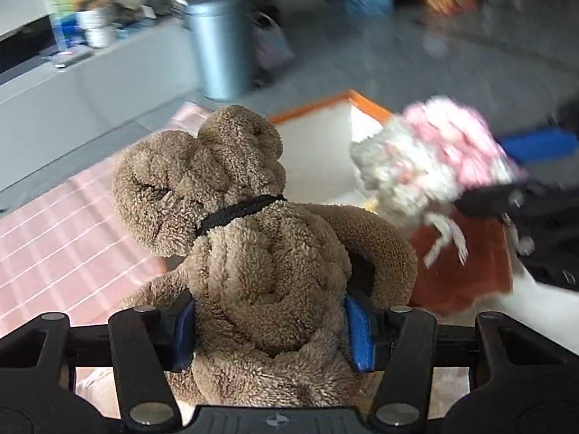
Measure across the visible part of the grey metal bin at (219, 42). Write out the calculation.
True span ≈ 23.1 cm
Edge pixels: (194, 52), (254, 38)
Apparent span = √((254 - 194)² + (52 - 38)²) = 62 px
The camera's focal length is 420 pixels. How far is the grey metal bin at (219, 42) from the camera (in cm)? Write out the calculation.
Depth = focal length × true span / apparent span = 420 × 23.1 / 62 = 156.5 cm
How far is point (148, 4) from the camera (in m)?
1.539
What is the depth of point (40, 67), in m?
1.383
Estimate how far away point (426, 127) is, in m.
0.195
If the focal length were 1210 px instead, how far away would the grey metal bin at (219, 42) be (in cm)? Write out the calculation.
Depth = focal length × true span / apparent span = 1210 × 23.1 / 62 = 450.8 cm
